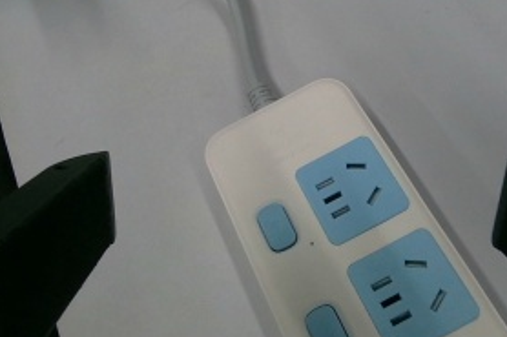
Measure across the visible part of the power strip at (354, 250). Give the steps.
Physical span ≈ 6.9 cm
Endpoints: (270, 306), (424, 205)
Span in the image = √((424 − 270)² + (306 − 205)²) = 184 px
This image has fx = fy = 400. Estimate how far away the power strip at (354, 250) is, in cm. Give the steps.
Depth = focal length × physical span / span in the image = 400 × 6.9 / 184 = 15.0 cm
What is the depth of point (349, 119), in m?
0.167
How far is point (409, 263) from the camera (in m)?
0.145
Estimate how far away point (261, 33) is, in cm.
22.7
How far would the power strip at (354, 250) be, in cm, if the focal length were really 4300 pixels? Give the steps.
Depth = focal length × physical span / span in the image = 4300 × 6.9 / 184 = 161.2 cm
